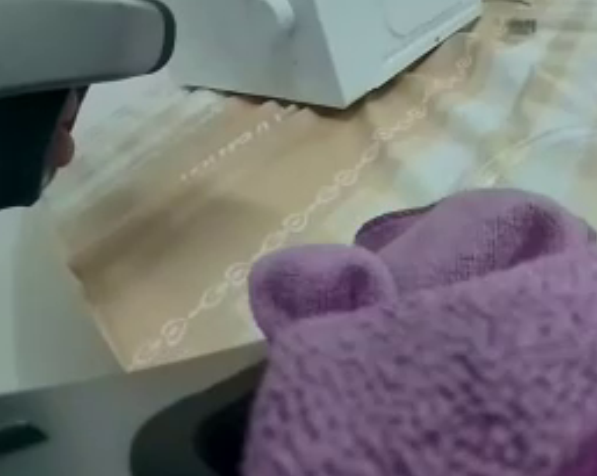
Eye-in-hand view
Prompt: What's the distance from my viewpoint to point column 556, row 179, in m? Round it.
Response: Roughly 0.17 m.

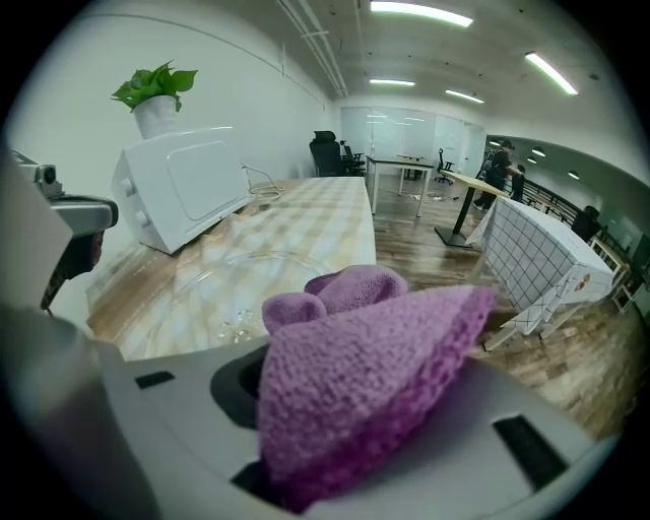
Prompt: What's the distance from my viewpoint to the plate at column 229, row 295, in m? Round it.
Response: Roughly 0.18 m.

